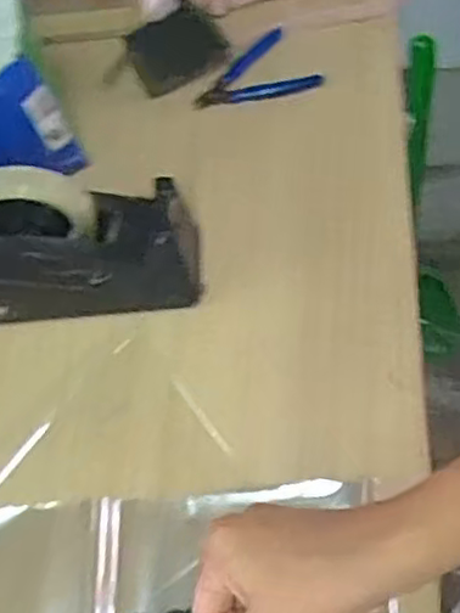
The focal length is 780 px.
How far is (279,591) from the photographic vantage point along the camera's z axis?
1.105 feet

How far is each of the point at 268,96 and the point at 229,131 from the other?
0.178 feet

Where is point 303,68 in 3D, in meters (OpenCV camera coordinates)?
(0.076, -0.242, 0.772)

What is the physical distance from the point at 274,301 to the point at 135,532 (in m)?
0.215

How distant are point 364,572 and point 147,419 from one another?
0.303 metres

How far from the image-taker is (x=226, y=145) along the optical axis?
753mm

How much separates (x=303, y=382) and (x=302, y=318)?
0.061 metres

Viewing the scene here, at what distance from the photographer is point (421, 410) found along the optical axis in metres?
0.583

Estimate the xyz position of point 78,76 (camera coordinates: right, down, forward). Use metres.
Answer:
(-0.153, -0.237, 0.798)

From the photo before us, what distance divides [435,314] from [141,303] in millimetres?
1079

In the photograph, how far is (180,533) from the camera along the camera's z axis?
55.9 centimetres

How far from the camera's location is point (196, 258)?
24.86 inches

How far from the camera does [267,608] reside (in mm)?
339

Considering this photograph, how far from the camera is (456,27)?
44.79 inches

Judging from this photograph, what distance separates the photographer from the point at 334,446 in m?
0.575

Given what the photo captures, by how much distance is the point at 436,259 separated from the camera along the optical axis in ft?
5.538

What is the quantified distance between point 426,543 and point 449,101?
109.7 cm

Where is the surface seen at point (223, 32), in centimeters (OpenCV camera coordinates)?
(-0.6, -28.8, 80.2)
